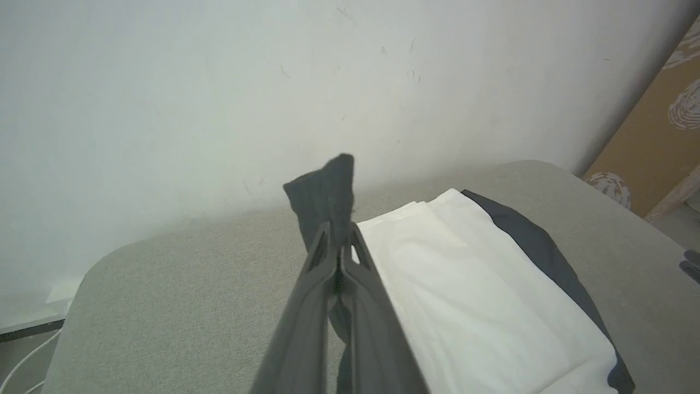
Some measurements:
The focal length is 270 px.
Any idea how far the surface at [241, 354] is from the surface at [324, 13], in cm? Approx. 53.2 centimetres
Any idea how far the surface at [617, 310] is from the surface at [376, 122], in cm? Approx. 54.1 centimetres
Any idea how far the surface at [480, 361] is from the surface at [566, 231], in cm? Approx. 31.9 centimetres
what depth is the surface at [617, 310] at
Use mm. Approx. 375 millimetres
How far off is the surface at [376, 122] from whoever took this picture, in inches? Approx. 25.2 inches
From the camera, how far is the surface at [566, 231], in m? Approx. 0.482 metres
